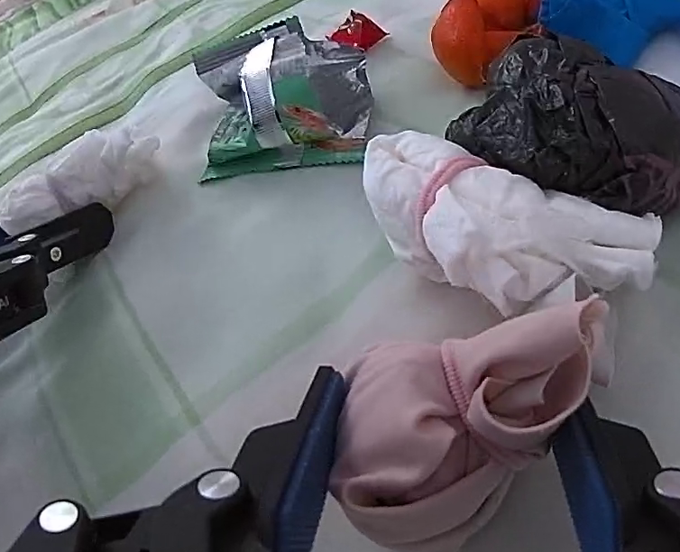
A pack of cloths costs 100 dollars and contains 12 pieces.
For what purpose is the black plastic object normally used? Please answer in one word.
Carrying
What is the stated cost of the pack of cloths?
The pack of cloths costs 100 dollars.
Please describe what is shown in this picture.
A gripper is positioned around a pink cloth bundle on a pale green and white fabric surface, with white bundles, a black plastic bag and wrappers nearby.
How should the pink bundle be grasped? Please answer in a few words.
Gently, from both sides.
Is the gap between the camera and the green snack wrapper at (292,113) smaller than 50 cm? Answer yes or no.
Yes.
